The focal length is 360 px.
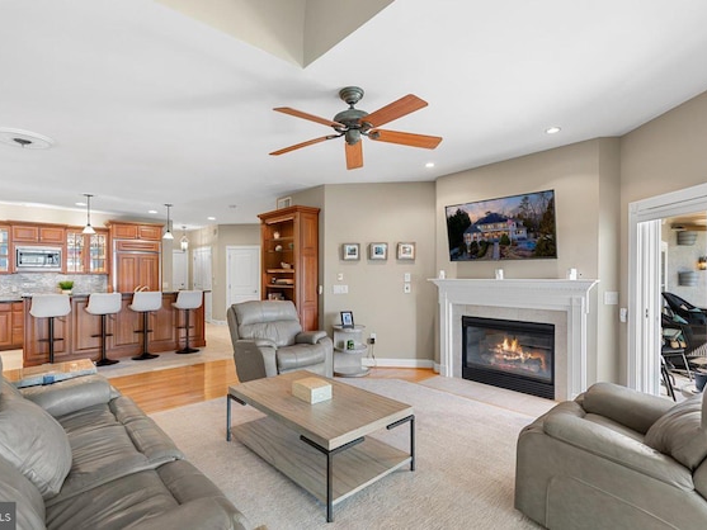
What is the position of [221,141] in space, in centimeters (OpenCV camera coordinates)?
(-130, -121, 348)

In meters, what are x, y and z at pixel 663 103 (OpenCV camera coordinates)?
(2.40, -1.26, 2.93)

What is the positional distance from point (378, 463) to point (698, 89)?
3.46m

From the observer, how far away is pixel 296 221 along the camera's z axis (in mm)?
5192

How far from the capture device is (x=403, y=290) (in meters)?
5.21

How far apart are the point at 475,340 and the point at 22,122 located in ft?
16.9

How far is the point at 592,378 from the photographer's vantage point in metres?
3.69

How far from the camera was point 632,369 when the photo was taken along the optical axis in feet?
11.4

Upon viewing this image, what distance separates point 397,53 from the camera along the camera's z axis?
82.9 inches

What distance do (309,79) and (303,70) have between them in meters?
0.12

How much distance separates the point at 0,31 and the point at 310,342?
353 cm

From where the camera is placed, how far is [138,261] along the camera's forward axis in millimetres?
7423

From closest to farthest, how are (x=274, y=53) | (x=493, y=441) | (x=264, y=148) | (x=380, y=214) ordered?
(x=274, y=53)
(x=493, y=441)
(x=264, y=148)
(x=380, y=214)

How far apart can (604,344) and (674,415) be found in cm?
213

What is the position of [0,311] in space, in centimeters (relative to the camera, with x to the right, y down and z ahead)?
(-607, 80, 592)

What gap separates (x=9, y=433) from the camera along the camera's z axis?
131cm

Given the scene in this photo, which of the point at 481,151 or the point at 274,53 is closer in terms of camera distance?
the point at 274,53

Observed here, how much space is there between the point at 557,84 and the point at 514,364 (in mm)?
3017

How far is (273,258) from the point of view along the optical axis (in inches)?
237

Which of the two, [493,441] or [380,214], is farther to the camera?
[380,214]

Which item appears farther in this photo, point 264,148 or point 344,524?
point 264,148

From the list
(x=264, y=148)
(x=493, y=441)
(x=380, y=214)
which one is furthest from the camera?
(x=380, y=214)

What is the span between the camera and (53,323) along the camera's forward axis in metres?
4.99
